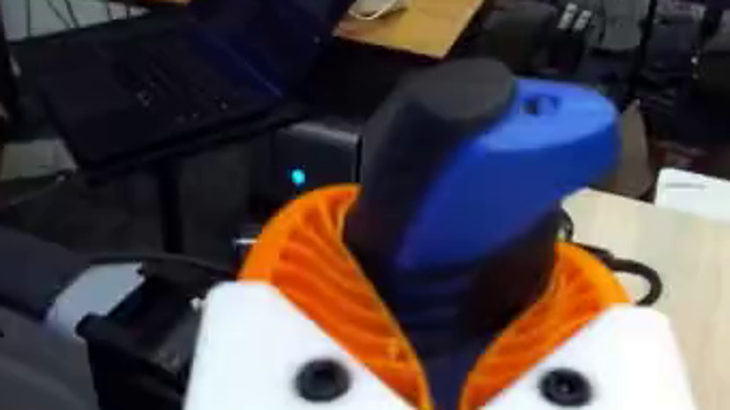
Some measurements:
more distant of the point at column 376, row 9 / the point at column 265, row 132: the point at column 376, row 9
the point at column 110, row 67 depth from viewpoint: 99.2 centimeters
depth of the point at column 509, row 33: 247.1 centimeters
